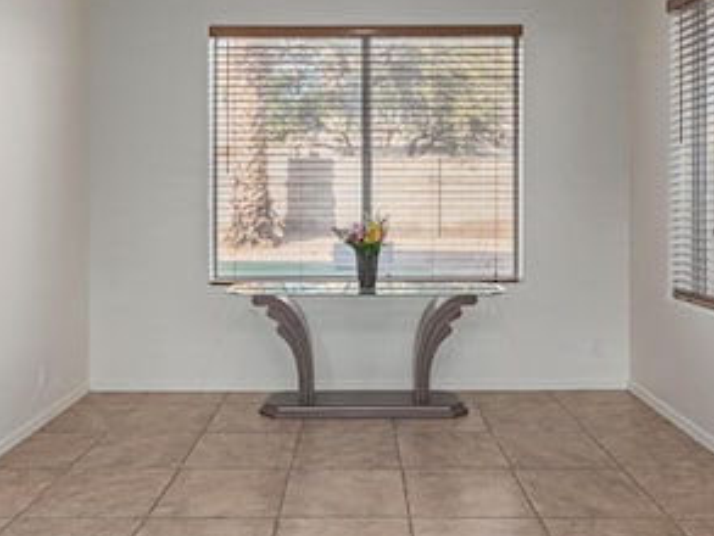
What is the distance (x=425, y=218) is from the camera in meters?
5.58

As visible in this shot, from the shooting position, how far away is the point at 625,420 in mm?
4889

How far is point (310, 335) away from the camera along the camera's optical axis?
5538 mm

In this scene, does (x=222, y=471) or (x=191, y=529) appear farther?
(x=222, y=471)

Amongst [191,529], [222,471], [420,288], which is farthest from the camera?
[420,288]

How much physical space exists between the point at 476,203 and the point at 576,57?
109cm

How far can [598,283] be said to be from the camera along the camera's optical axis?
5.59 metres

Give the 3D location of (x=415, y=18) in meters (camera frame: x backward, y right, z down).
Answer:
(-5.41, 0.36, -1.55)

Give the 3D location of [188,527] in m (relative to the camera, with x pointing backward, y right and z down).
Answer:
(-3.35, -0.61, 0.94)

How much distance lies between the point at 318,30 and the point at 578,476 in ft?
9.96

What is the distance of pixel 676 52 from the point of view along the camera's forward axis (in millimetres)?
4710

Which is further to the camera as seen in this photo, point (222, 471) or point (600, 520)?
point (222, 471)

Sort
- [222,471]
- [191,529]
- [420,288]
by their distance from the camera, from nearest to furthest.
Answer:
[191,529] → [222,471] → [420,288]

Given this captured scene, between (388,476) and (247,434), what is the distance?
99cm

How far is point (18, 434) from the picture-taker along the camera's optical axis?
448cm

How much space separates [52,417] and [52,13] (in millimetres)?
2193

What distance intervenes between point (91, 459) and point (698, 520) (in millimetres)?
2628

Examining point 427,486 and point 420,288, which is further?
point 420,288

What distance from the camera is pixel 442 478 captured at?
391 cm

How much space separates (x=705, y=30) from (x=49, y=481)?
12.2 ft

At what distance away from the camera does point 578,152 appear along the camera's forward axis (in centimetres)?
550

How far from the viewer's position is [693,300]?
14.9 feet

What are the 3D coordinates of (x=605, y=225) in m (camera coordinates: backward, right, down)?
(-5.55, 1.55, -0.27)
